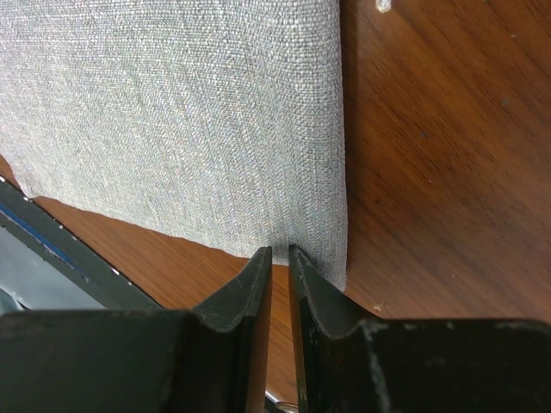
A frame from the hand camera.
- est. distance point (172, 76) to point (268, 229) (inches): 3
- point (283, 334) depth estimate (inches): 9
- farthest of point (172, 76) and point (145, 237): point (145, 237)
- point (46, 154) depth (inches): 8
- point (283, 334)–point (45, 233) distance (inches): 9
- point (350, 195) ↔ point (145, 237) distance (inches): 6
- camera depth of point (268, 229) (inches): 6
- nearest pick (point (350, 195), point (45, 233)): point (350, 195)
